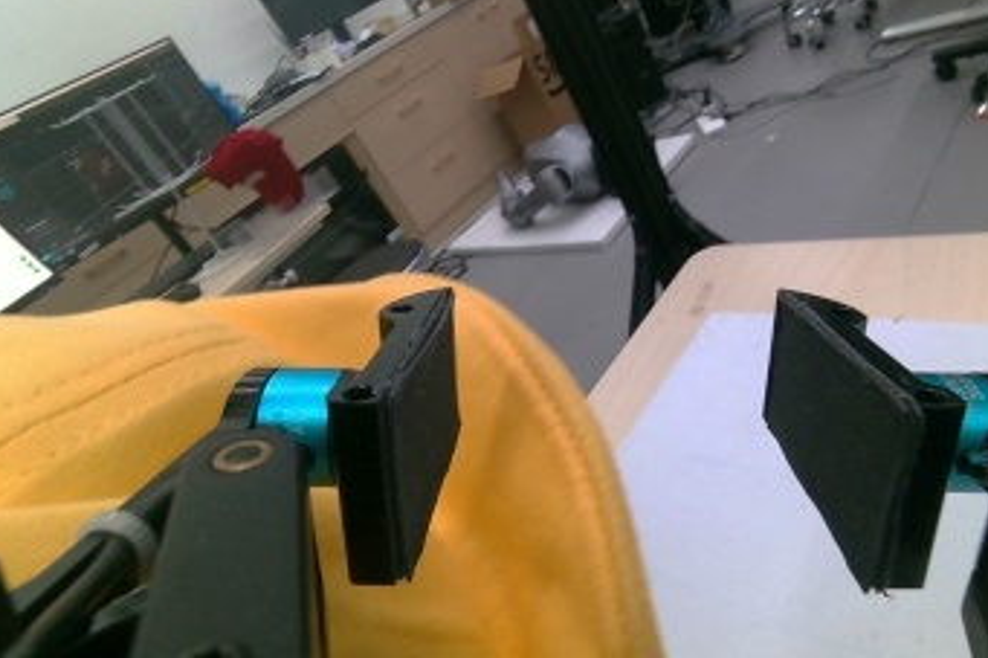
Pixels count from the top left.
I need the width of the hat. (Unit: cm) Just the number.

13

Along whichever side is longest, how long is the hat (cm)? Just the number.

21

What's the depth to the hat (cm)? Just the number.

138

